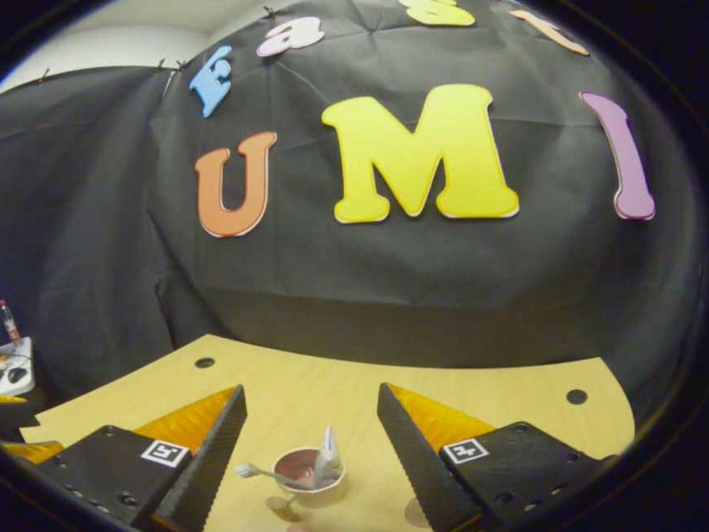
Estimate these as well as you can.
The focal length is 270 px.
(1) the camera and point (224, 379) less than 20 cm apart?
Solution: no
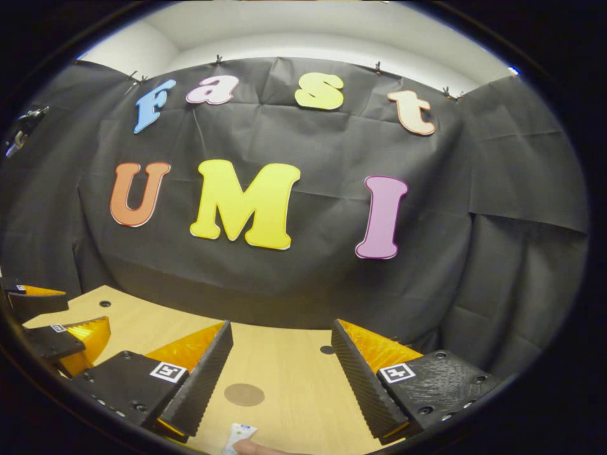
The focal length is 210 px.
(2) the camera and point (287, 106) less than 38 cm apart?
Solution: no
